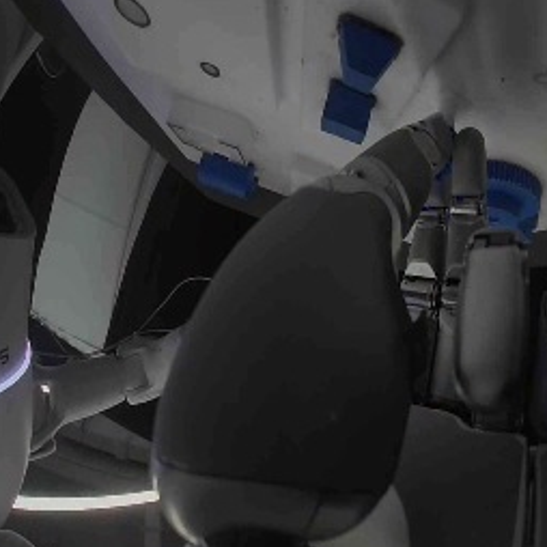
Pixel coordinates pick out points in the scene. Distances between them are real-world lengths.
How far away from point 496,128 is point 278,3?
0.362ft

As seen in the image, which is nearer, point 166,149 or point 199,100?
point 199,100

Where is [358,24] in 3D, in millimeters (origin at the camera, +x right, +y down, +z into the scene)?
(25, -68, 81)

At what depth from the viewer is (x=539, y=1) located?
0.141 feet

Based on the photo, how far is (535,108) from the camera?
0.077 metres

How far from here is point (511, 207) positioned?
127mm

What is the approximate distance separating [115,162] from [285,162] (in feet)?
5.702

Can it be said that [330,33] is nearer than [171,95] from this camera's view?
Yes

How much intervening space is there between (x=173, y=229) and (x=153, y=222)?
0.184 meters

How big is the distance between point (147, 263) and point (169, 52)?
71.17 inches

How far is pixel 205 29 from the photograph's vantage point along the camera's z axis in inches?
4.77

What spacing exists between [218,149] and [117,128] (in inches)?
66.71

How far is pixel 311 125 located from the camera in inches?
6.54

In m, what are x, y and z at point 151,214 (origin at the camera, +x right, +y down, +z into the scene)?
(-0.789, -0.278, 1.831)

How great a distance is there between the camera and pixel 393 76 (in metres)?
0.098

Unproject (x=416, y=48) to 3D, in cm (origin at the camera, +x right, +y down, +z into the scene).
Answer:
(4.6, -6.3, 7.9)

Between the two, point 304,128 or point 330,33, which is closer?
point 330,33

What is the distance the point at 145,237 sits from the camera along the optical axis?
1.833m

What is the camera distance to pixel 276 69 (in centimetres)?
13.6

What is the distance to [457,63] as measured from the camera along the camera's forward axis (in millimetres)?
83

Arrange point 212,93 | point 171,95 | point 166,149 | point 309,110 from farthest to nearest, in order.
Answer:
point 166,149, point 171,95, point 212,93, point 309,110

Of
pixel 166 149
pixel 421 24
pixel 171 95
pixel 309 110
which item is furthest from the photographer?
pixel 166 149

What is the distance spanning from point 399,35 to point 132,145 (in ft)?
6.422
